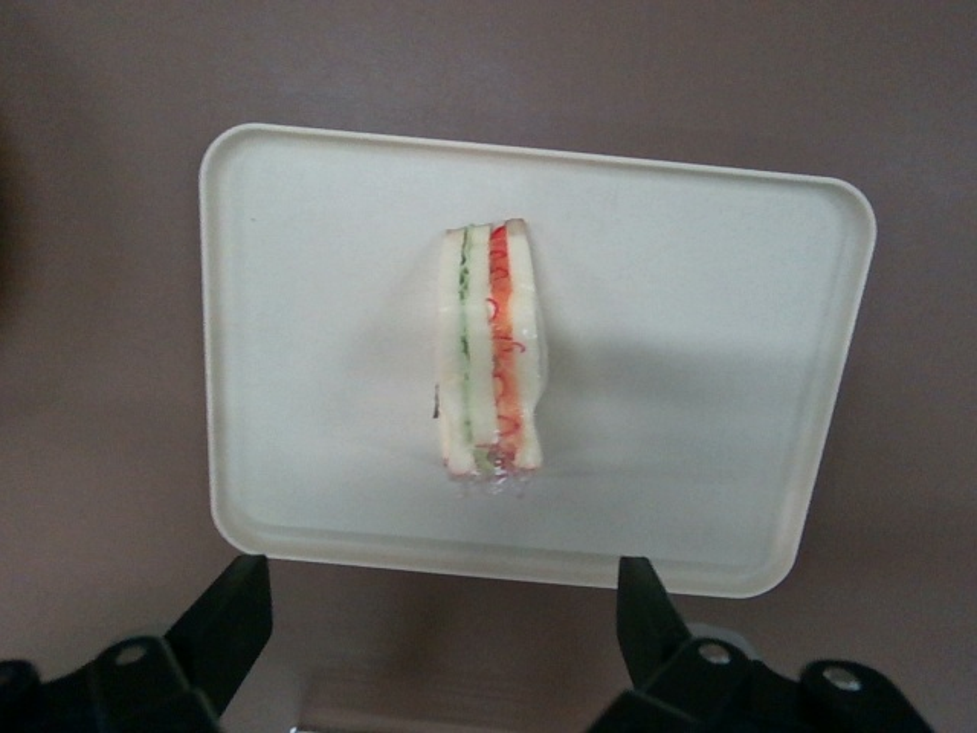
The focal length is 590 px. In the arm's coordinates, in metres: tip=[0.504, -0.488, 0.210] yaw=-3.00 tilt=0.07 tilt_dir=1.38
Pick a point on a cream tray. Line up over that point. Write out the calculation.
Cream tray: pixel (687, 384)
Where the gripper would land: (475, 402)
Gap right in the picture: about 0.126 m
Gap up in the picture: about -0.002 m
Picture right, in the arm's axes = (cos(yaw), sin(yaw)) = (cos(-3.00), sin(-3.00)) = (-0.990, -0.141)
Picture up, in the arm's axes = (-sin(yaw), cos(yaw)) = (0.141, -0.990)
Move = gap right * picture right + gap up * picture up = 0.126 * (-0.990, -0.141) + (-0.002) * (0.141, -0.990) = (-0.125, -0.016) m
Target = tip + move = (0.504, -0.488) + (-0.125, -0.016) = (0.379, -0.504) m
Length of the move = sqrt((-0.125)^2 + (-0.016)^2) = 0.126 m
Lined up before moving (within 0.02 m)? 0.126 >= 0.02, so no
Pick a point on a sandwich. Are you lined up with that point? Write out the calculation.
Sandwich: pixel (492, 351)
Where the gripper would land: (475, 402)
Gap right in the picture: about 0.009 m
Gap up in the picture: about 0.027 m
Picture right, in the arm's axes = (cos(yaw), sin(yaw)) = (cos(-3.00), sin(-3.00)) = (-0.990, -0.141)
Picture up, in the arm's axes = (-sin(yaw), cos(yaw)) = (0.141, -0.990)
Move = gap right * picture right + gap up * picture up = 0.009 * (-0.990, -0.141) + 0.027 * (0.141, -0.990) = (-0.005, -0.028) m
Target = tip + move = (0.504, -0.488) + (-0.005, -0.028) = (0.499, -0.516) m
Length of the move = sqrt((-0.005)^2 + (-0.028)^2) = 0.028 m
Lined up (within 0.02 m)? 0.028 >= 0.02, so no
